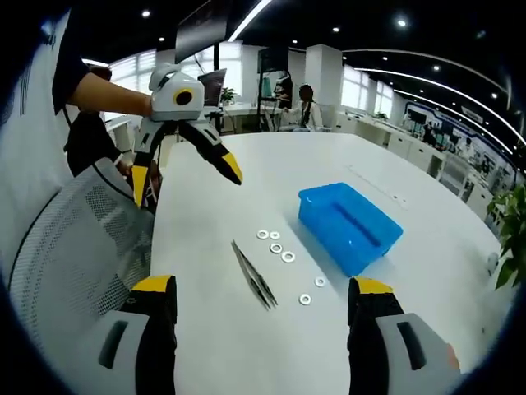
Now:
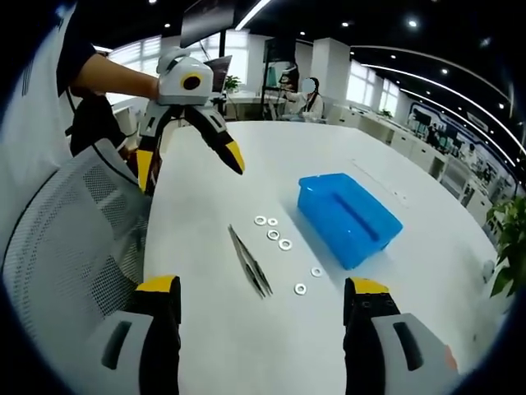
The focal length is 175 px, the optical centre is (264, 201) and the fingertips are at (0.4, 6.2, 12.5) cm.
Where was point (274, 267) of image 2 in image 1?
[279, 280]
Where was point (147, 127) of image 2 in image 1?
[141, 144]
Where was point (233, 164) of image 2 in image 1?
[231, 175]
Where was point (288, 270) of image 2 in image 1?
[292, 282]
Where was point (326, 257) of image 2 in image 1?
[329, 267]
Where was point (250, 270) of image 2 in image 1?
[255, 284]
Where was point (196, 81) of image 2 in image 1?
[188, 96]
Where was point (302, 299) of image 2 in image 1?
[307, 310]
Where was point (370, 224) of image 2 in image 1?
[370, 231]
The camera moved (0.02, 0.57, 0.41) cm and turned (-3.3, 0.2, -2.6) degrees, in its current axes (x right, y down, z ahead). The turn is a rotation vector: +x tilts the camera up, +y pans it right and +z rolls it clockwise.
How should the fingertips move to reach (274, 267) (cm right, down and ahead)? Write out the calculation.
Same point in image 1: (279, 280)
Lens distortion: small
Corrected for the turn = (279, 280) rotated by (3.3, -0.2, 2.6) degrees = (275, 269)
Parallax in y = 269 - 267 = 2 px, too small to triangulate
Estimated depth ≈ 21.8 cm
Right of the camera ≈ 1.4 cm
Down from the camera ≈ 8.7 cm
From the fingertips = (right, down, depth) - fingertips = (1.4, 8.7, 21.8) - (0.4, 6.2, 12.5) = (1.0, 2.5, 9.3) cm
If I closed now, would that point be between the fingertips? no
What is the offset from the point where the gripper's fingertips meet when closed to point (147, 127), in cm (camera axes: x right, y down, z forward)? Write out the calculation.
Same point in image 1: (141, 144)
Lens distortion: too large to triangulate
Estimated depth ≈ 17.3 cm
Right of the camera ≈ -15.0 cm
Down from the camera ≈ -9.5 cm
From the fingertips = (right, down, depth) - fingertips = (-15.0, -9.5, 17.3) - (0.4, 6.2, 12.5) = (-15.4, -15.7, 4.8) cm
If I closed now, would that point be between the fingertips? no
